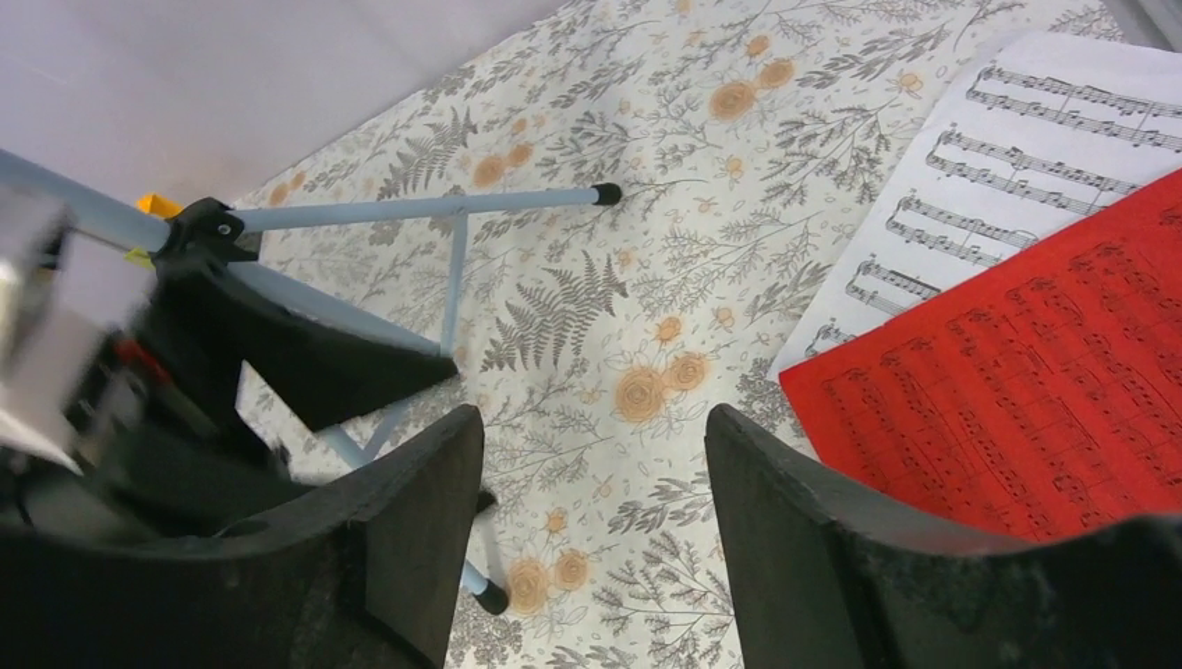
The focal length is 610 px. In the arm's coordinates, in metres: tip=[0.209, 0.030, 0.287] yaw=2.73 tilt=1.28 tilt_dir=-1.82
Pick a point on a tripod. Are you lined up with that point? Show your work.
Tripod: pixel (112, 222)
Going straight down, the gripper lands at: (813, 509)
Offset right in the picture ≈ -0.282 m
Offset up in the picture ≈ 0.136 m
Picture right, in the arm's axes = (cos(yaw), sin(yaw)) = (cos(2.73), sin(2.73)) = (-0.916, 0.400)
Picture up, in the arm's axes = (-sin(yaw), cos(yaw)) = (-0.400, -0.916)
Move = offset right · picture right + offset up · picture up = -0.282 · (-0.916, 0.400) + 0.136 · (-0.400, -0.916) = (0.204, -0.237) m
New position = tip + move = (0.209, 0.030) + (0.204, -0.237) = (0.413, -0.207) m
Distance to move = √(0.204² + (-0.237)²) = 0.313 m
Lined up (within 0.02 m)? 0.313 ≥ 0.02, so no
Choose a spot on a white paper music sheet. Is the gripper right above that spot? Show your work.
White paper music sheet: pixel (1048, 135)
Going straight down, the gripper lands at: (813, 509)
Offset right in the picture ≈ 0.176 m
Offset up in the picture ≈ 0.223 m
Picture right, in the arm's axes = (cos(yaw), sin(yaw)) = (cos(2.73), sin(2.73)) = (-0.916, 0.400)
Picture up, in the arm's axes = (-sin(yaw), cos(yaw)) = (-0.400, -0.916)
Move = offset right · picture right + offset up · picture up = 0.176 · (-0.916, 0.400) + 0.223 · (-0.400, -0.916) = (-0.250, -0.134) m
New position = tip + move = (0.209, 0.030) + (-0.250, -0.134) = (-0.041, -0.104) m
Distance to move = √((-0.250)² + (-0.134)²) = 0.284 m
Lined up (within 0.02 m)? 0.284 ≥ 0.02, so no
